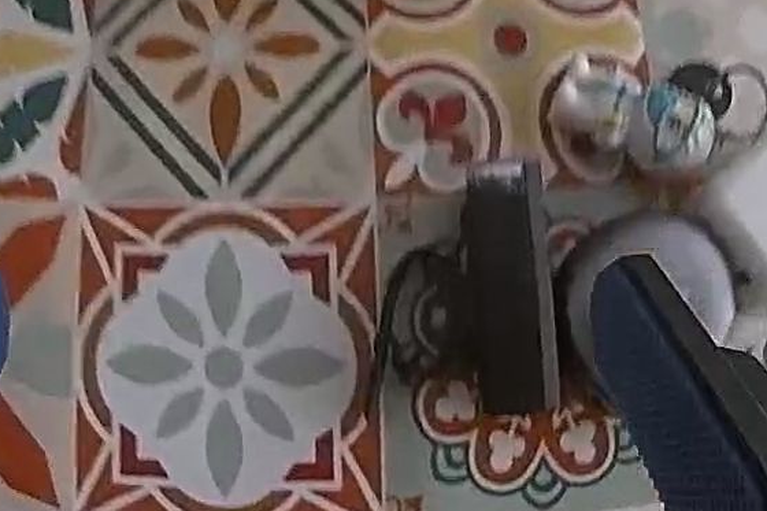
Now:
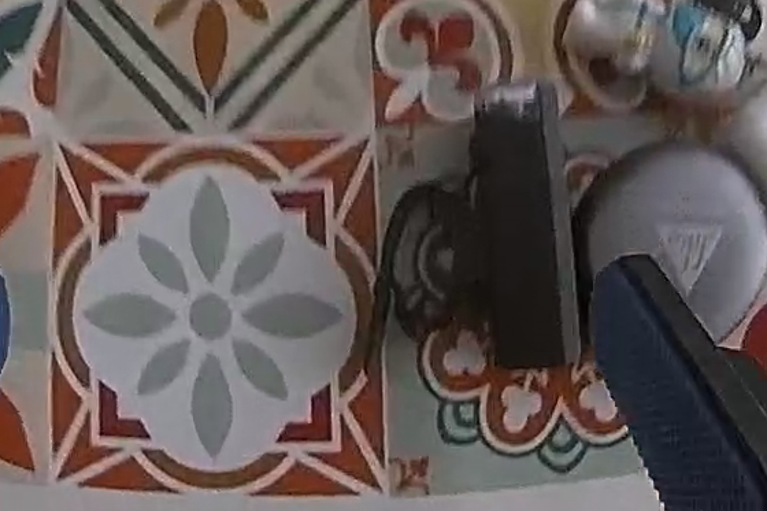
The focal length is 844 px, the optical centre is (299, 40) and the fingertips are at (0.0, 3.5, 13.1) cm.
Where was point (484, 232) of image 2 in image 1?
[474, 292]
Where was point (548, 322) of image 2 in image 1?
[532, 371]
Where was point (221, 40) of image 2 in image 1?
[235, 115]
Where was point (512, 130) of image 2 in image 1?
[501, 201]
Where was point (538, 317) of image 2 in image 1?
[523, 366]
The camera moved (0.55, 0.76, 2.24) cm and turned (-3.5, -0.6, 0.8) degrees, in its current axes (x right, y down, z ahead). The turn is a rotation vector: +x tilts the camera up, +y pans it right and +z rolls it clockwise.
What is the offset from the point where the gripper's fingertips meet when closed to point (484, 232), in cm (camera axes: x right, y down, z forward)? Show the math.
Match in image 1: (474, 292)
Lens distortion: small
Corrected for the turn = (474, 292) rotated by (3.5, 0.6, -0.8) degrees = (483, 235)
Shift in y = 235 - 232 = 3 px, too small to triangulate
Depth ≈ 19.3 cm
Right of the camera ≈ 4.4 cm
Down from the camera ≈ 4.6 cm
From the fingertips = (right, down, depth) - fingertips = (4.4, 4.6, 19.3) - (0.0, 3.5, 13.1) = (4.4, 1.1, 6.2) cm
Between the fingers? no
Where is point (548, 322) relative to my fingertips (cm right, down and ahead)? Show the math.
Match in image 1: (532, 371)
Lens distortion: too large to triangulate
Depth ≈ 18.2 cm
Right of the camera ≈ 5.8 cm
Down from the camera ≈ 6.6 cm
From the fingertips = (right, down, depth) - fingertips = (5.8, 6.6, 18.2) - (0.0, 3.5, 13.1) = (5.8, 3.1, 5.1) cm
Between the fingers? no
